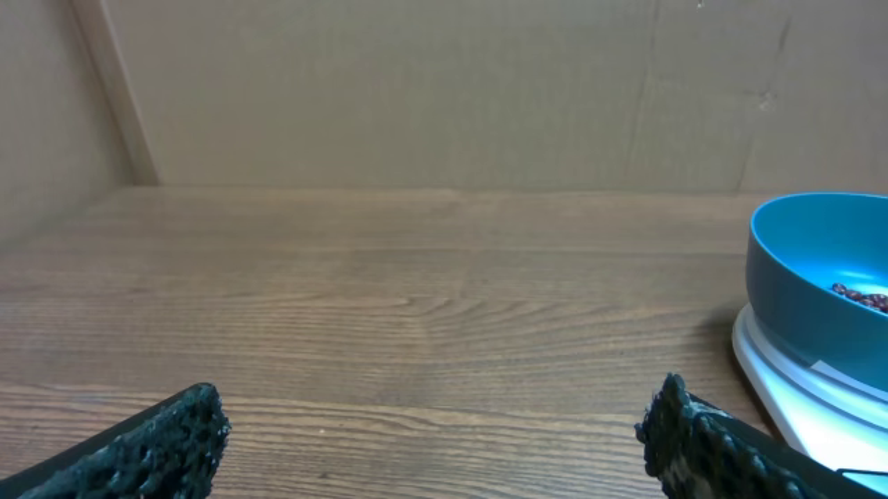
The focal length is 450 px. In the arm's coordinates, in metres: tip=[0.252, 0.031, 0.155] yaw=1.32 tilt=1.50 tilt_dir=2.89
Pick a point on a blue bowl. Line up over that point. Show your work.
Blue bowl: at (819, 230)
Spot straight below the gripper: below the image
Error right in the image ≈ 0.278 m
Error up in the image ≈ 0.230 m
Image right, in the arm's axes = (cos(yaw), sin(yaw)) = (cos(1.32), sin(1.32)) = (0.248, 0.969)
Image up, in the arm's axes = (-sin(yaw), cos(yaw)) = (-0.969, 0.248)
Move = error right × image right + error up × image up = 0.278 × (0.248, 0.969) + 0.230 × (-0.969, 0.248) = (-0.154, 0.326) m
Target = tip + move = (0.252, 0.031) + (-0.154, 0.326) = (0.098, 0.357) m
Distance to move = √((-0.154)² + 0.326²) = 0.361 m
Lined up before moving (within 0.02 m)? 0.361 ≥ 0.02, so no
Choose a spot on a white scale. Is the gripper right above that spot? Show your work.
White scale: at (827, 410)
Spot straight below the gripper: below the image
Error right in the image ≈ 0.222 m
Error up in the image ≈ 0.114 m
Image right, in the arm's axes = (cos(yaw), sin(yaw)) = (cos(1.32), sin(1.32)) = (0.248, 0.969)
Image up, in the arm's axes = (-sin(yaw), cos(yaw)) = (-0.969, 0.248)
Move = error right × image right + error up × image up = 0.222 × (0.248, 0.969) + 0.114 × (-0.969, 0.248) = (-0.055, 0.243) m
Target = tip + move = (0.252, 0.031) + (-0.055, 0.243) = (0.197, 0.274) m
Distance to move = √((-0.055)² + 0.243²) = 0.249 m
Lined up (within 0.02 m)? 0.249 ≥ 0.02, so no
